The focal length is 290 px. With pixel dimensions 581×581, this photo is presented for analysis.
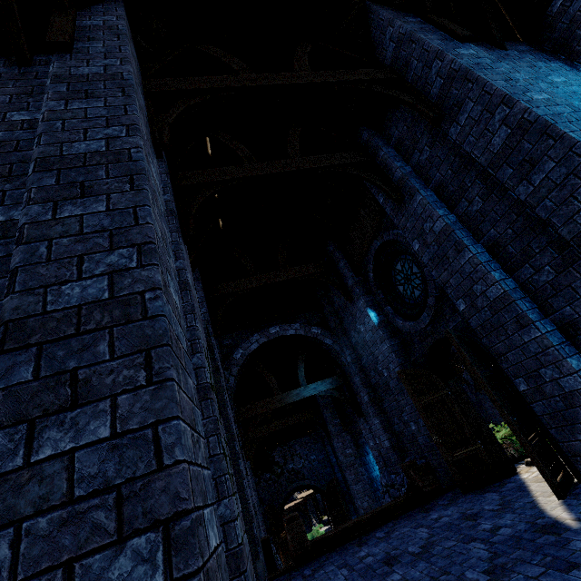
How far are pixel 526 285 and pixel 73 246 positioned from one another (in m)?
5.51

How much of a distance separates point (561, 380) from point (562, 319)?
2.74 feet

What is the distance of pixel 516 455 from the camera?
7074 millimetres

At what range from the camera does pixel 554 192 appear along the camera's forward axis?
3504 mm

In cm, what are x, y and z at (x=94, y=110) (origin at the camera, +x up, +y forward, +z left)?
(168, 271, 182)

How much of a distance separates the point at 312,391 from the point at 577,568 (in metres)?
8.73

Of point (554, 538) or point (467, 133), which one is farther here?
point (467, 133)

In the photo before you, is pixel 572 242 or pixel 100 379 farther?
pixel 572 242

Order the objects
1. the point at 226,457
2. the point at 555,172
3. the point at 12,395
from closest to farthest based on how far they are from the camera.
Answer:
the point at 12,395 → the point at 226,457 → the point at 555,172

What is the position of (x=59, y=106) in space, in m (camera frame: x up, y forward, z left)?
(1.70, 2.69, 2.14)

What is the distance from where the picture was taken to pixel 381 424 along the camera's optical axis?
958 centimetres

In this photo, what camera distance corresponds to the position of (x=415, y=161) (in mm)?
5855

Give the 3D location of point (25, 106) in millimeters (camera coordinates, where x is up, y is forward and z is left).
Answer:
(2001, 3162, 2880)

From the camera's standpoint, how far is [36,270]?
1.70m

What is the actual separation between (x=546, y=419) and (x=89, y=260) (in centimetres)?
592

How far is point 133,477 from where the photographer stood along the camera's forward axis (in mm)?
1198

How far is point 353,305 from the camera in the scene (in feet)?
30.7

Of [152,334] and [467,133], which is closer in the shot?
[152,334]

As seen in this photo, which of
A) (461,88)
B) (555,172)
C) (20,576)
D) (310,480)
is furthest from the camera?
(310,480)

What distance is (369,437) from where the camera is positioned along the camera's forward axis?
10.6 metres

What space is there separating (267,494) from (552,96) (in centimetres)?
1917

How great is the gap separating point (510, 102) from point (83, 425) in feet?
17.7

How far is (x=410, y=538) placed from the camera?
4.78 meters
